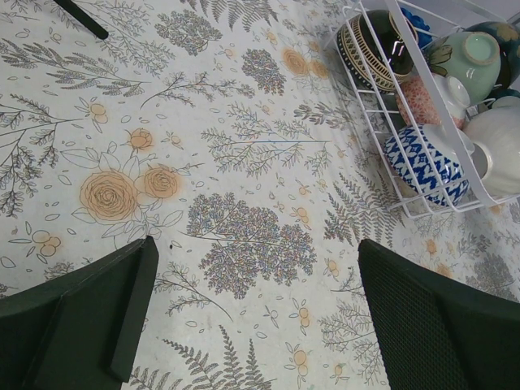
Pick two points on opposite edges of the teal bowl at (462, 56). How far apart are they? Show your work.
Real size ≈ 9.9 cm
Edge pixels: (443, 38), (495, 81)
Apparent size = √((495 − 443)² + (81 − 38)²) = 67 px
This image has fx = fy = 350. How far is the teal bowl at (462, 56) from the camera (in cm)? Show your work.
Depth = focal length × real size / apparent size = 350 × 9.9 / 67 = 51.7 cm
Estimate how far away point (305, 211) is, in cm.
35.1
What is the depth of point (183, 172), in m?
0.291
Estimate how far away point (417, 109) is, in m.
0.461
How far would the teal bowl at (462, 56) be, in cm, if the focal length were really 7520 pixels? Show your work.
Depth = focal length × real size / apparent size = 7520 × 9.9 / 67 = 1111.2 cm
